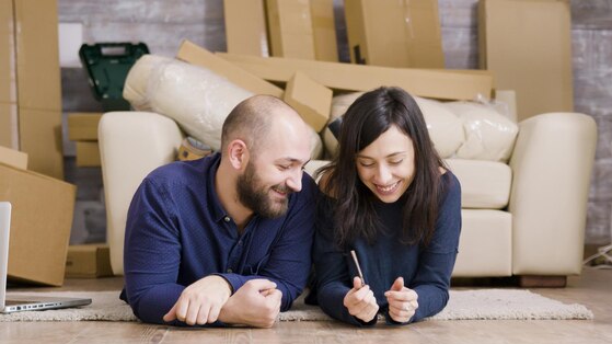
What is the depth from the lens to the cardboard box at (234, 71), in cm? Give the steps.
Opposite edges: (179, 47), (281, 96)
Real size across the view ~ 41.5 cm
Size in the image = sqrt((281 - 179)**2 + (96 - 47)**2) = 113 px
Focal length ~ 950 px
Distance from the camera = focal length * real size / size in the image = 950 * 41.5 / 113 = 348.9 cm
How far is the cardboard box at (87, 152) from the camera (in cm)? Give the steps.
Opposite edges: (87, 141), (87, 167)
Real size across the view ~ 10.7 cm
Size in the image = 167 - 141 = 26 px
Distance from the camera = focal length * real size / size in the image = 950 * 10.7 / 26 = 391.0 cm
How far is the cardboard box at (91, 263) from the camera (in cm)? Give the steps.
Opposite edges: (65, 261), (110, 261)
Real size across the view ~ 16.9 cm
Size in the image = 110 - 65 = 45 px
Distance from the camera = focal length * real size / size in the image = 950 * 16.9 / 45 = 356.8 cm
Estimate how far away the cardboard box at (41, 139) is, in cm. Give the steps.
Opposite edges: (40, 109), (43, 174)
Real size across the view ~ 26.8 cm
Size in the image = sqrt((43 - 40)**2 + (174 - 109)**2) = 65 px
Distance from the camera = focal length * real size / size in the image = 950 * 26.8 / 65 = 391.7 cm
